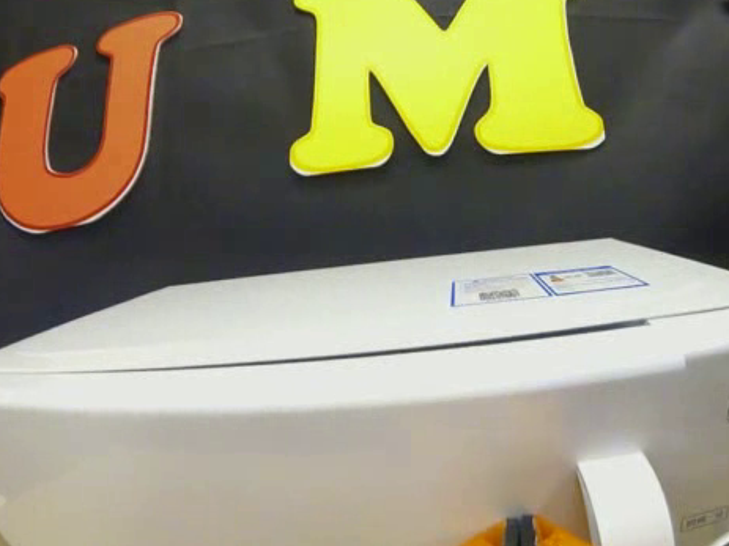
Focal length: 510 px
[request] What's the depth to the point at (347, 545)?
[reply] 13.7 cm.
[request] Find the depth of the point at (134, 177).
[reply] 53.1 cm.
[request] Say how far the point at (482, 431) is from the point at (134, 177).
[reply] 53.6 cm.
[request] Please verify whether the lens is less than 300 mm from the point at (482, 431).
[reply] Yes.
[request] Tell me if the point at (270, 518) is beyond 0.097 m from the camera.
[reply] Yes.
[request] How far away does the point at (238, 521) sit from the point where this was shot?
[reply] 14.3 cm.
